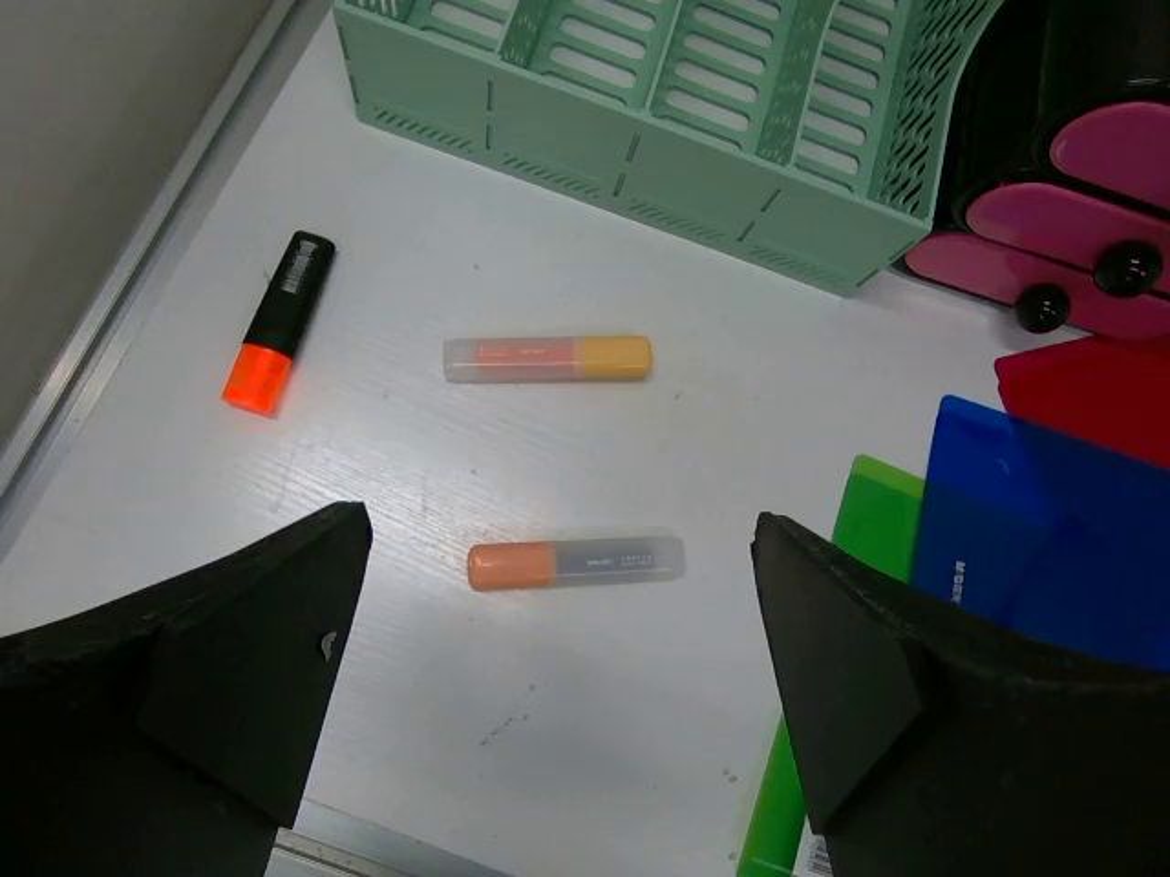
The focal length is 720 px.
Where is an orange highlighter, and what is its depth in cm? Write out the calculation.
Position in the image: (258, 379)
Endpoints: (246, 408), (314, 237)
Apparent size = √((314 - 246)² + (408 - 237)²) = 184 px
True size ≈ 10.3 cm
Depth = focal length × true size / apparent size = 720 × 10.3 / 184 = 40.3 cm
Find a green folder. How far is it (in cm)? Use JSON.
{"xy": [874, 528], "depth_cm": 42.8}
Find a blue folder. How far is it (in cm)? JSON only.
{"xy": [1046, 525], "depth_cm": 44.3}
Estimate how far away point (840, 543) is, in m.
0.423
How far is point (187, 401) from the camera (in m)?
0.383
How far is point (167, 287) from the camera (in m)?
0.394
